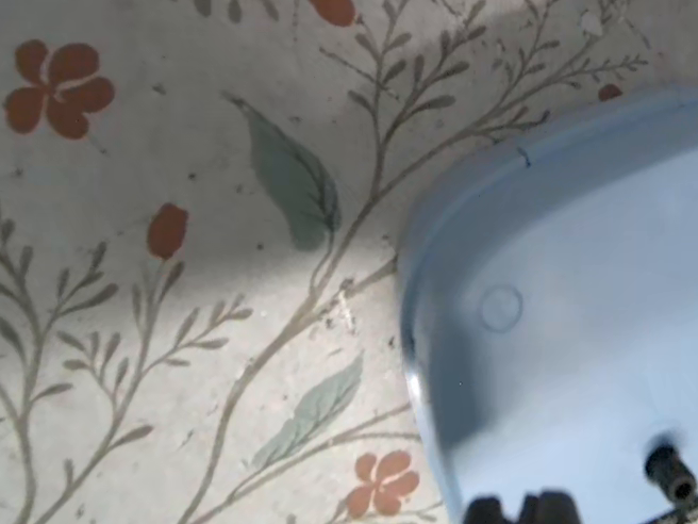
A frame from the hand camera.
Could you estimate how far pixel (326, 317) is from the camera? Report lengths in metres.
Looks like 0.147 m.
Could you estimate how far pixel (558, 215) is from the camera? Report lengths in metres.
Looks like 0.103 m.
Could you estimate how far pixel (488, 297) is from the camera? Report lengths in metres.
Looks like 0.106 m.
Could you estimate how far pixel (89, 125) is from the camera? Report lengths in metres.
Looks like 0.133 m.
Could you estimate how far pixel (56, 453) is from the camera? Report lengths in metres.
Looks like 0.152 m.
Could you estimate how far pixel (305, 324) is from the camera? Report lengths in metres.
Looks like 0.147 m.
